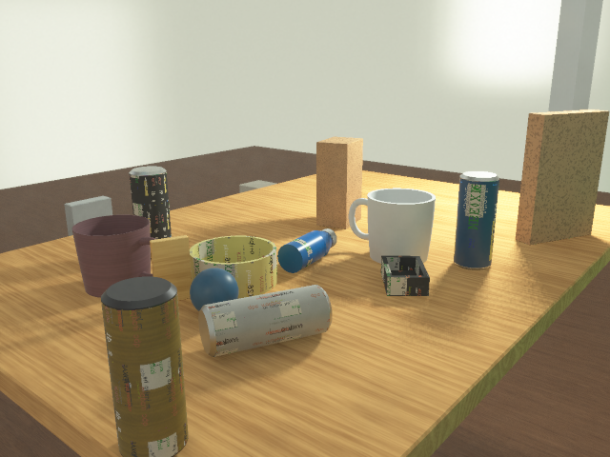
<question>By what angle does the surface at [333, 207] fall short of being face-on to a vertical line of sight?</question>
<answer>90°</answer>
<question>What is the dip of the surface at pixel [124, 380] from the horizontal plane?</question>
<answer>90°</answer>
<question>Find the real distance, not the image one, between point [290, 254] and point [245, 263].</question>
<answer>4.0 inches</answer>
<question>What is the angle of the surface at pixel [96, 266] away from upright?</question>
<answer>4°</answer>
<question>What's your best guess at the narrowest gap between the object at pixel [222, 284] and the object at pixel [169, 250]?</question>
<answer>1.2 inches</answer>
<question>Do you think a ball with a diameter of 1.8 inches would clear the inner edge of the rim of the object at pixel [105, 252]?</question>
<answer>Yes</answer>
